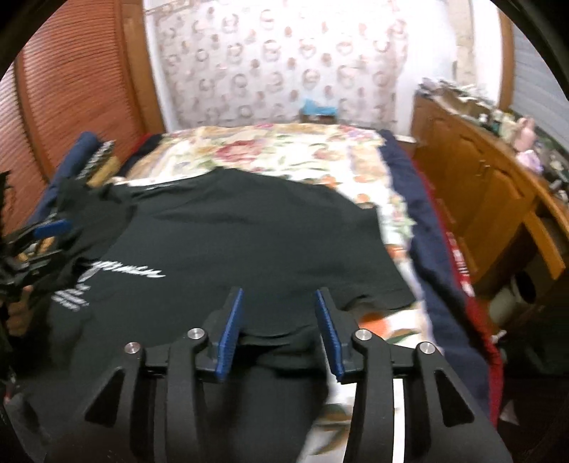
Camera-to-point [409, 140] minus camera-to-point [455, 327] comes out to 1264 mm.
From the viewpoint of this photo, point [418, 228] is 580 mm away.
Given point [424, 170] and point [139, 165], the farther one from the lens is point [424, 170].
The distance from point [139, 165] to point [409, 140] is 2115 mm.
